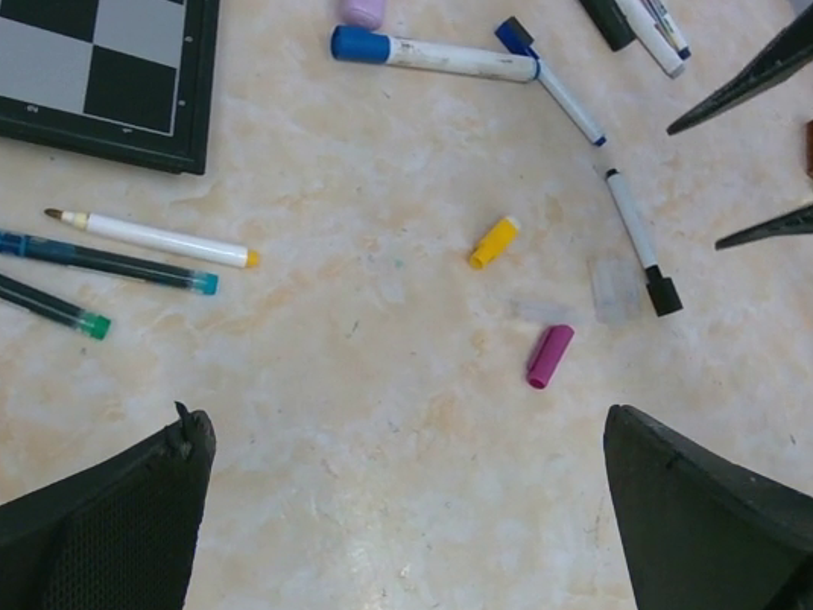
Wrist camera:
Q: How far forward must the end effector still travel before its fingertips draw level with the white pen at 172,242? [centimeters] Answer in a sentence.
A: The along-axis distance from the fingertips to the white pen at 172,242 works out to 13.5 cm.
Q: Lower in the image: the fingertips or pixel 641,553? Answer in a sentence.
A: In the image, pixel 641,553 appears lower than the fingertips.
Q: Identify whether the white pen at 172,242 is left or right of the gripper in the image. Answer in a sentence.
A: From the hand's current position, the white pen at 172,242 is to the left.
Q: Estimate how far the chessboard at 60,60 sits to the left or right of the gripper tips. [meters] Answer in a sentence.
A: To be in line with the chessboard at 60,60, the fingertips should slide 0.148 m to the left.
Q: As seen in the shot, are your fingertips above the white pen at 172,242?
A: No.
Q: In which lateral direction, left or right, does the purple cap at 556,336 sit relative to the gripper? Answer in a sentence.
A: To reach the purple cap at 556,336, the hand has to go right.
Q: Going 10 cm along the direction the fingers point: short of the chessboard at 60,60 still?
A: yes
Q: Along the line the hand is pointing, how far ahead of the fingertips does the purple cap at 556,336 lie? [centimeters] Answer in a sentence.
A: The approach depth from the fingertips to the purple cap at 556,336 is about 15.9 cm.
